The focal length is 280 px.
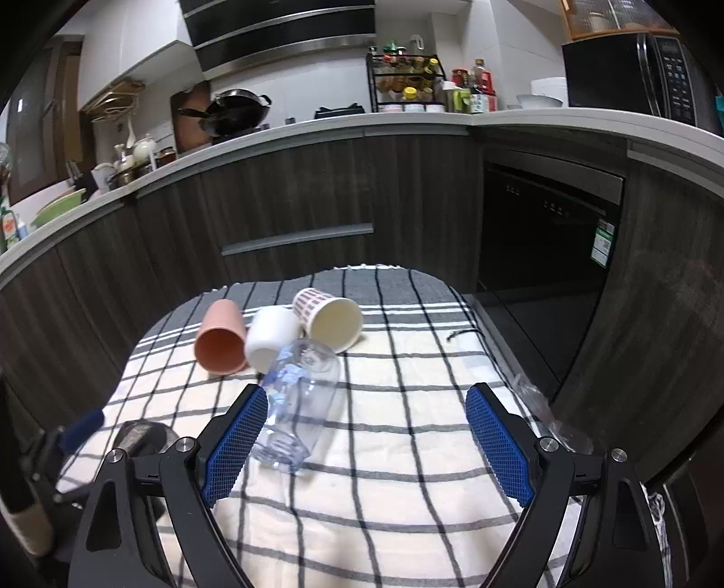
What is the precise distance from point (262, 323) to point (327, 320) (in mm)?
81

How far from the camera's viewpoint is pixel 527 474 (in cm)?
6.1

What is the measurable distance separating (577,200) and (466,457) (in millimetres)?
544

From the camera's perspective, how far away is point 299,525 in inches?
6.95

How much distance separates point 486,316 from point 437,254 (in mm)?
313

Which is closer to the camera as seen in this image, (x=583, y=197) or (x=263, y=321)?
(x=263, y=321)

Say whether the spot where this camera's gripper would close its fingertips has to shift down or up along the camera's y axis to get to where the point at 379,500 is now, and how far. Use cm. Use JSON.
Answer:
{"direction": "down", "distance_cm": 12.2}

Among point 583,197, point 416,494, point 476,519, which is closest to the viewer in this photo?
point 476,519

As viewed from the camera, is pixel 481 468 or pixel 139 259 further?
pixel 139 259

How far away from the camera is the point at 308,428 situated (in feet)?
0.721

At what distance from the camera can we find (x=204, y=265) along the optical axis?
1006 mm

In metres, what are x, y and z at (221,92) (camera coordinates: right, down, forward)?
(-0.800, -1.206, 1.014)

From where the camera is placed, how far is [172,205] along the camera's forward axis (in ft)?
2.772

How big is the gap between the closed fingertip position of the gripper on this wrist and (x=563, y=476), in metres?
0.094

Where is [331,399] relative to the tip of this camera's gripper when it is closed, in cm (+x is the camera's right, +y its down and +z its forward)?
(-3.6, 4.9, 13.2)

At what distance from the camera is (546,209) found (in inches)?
21.31

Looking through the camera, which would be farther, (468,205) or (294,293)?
(468,205)

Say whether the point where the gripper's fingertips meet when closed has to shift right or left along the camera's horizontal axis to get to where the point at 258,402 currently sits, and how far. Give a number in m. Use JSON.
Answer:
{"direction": "left", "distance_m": 0.044}

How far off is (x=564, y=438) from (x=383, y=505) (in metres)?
0.568

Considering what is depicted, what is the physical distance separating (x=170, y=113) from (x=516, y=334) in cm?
204.7

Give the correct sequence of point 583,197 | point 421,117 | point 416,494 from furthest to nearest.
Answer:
point 421,117 → point 583,197 → point 416,494

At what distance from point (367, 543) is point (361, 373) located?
195 mm

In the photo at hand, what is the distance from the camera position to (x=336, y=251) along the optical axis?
1.020m

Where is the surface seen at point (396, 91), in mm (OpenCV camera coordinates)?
(148, -1097, 1064)

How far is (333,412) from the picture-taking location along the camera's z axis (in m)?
0.281

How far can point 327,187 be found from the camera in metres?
0.885

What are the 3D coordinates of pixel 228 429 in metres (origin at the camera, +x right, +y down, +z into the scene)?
(-0.046, 0.039, 0.078)
